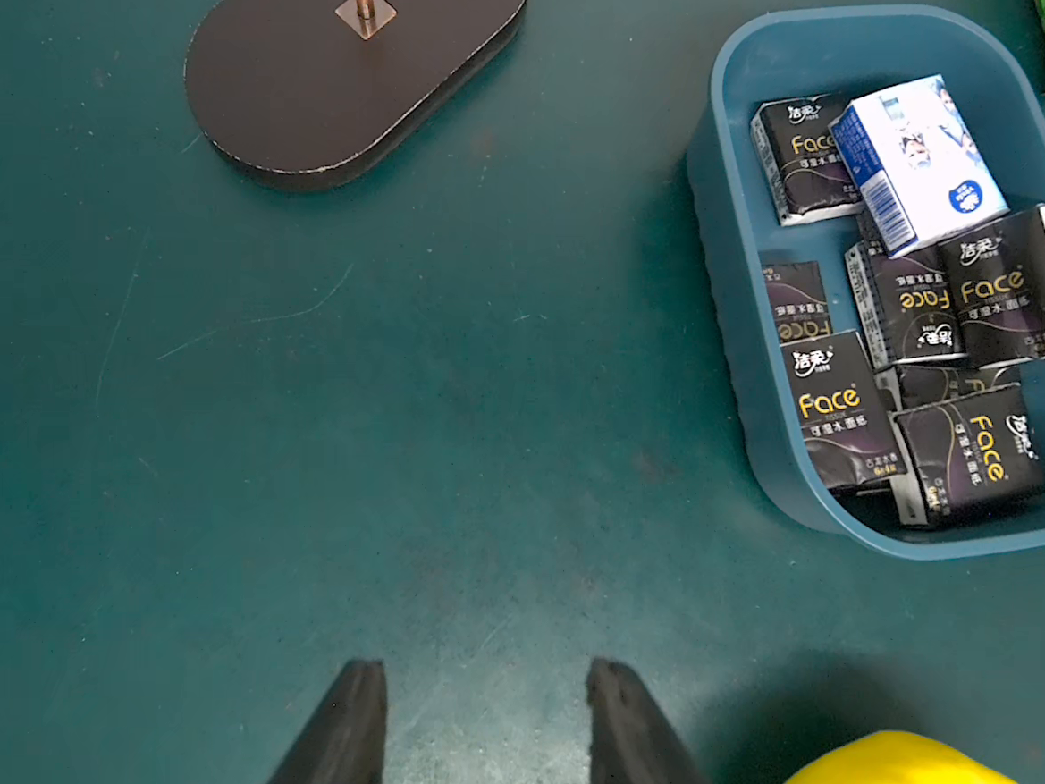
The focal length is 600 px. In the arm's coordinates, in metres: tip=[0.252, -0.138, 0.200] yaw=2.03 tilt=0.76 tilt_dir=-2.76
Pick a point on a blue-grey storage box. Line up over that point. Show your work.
Blue-grey storage box: pixel (835, 50)
Going straight down, the gripper lands at: (461, 604)
Error right in the picture ≈ 0.187 m
Error up in the picture ≈ 0.250 m
Picture right, in the arm's axes = (cos(yaw), sin(yaw)) = (cos(2.03), sin(2.03)) = (-0.443, 0.896)
Picture up, in the arm's axes = (-sin(yaw), cos(yaw)) = (-0.896, -0.443)
Move = error right * picture right + error up * picture up = 0.187 * (-0.443, 0.896) + 0.250 * (-0.896, -0.443) = (-0.307, 0.057) m
New position = tip + move = (0.252, -0.138) + (-0.307, 0.057) = (-0.055, -0.081) m
Length of the move = sqrt((-0.307)^2 + 0.057^2) = 0.312 m
Lined up to begin with (within 0.02 m)? 0.312 >= 0.02, so no
